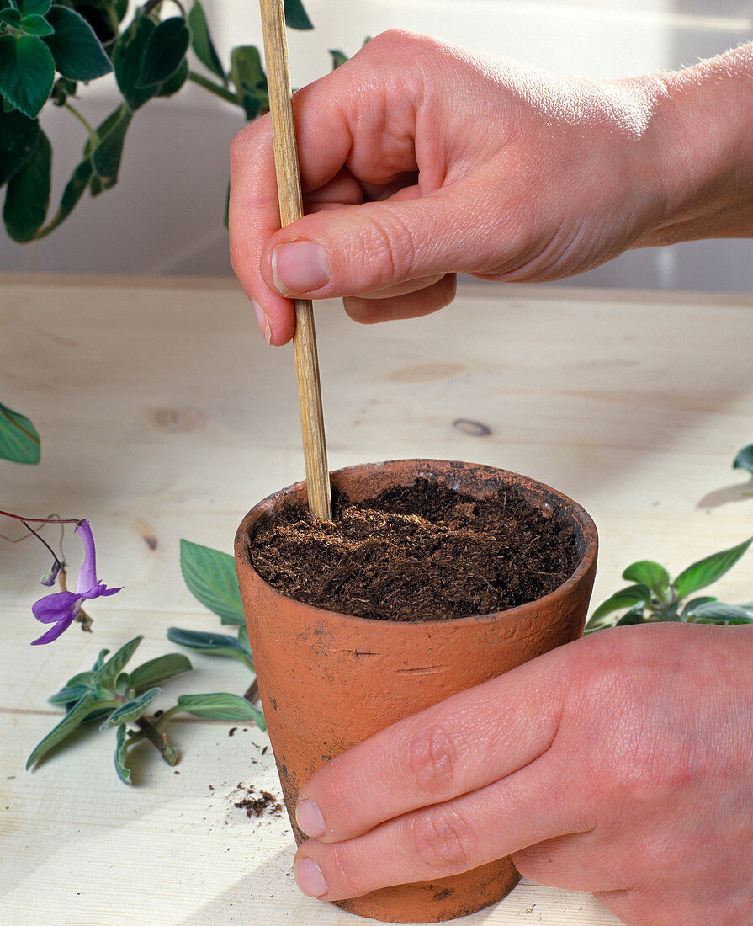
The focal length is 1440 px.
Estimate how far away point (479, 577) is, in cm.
36.5
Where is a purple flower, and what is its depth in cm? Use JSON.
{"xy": [71, 600], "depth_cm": 37.8}
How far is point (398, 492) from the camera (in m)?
0.422
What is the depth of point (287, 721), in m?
0.371
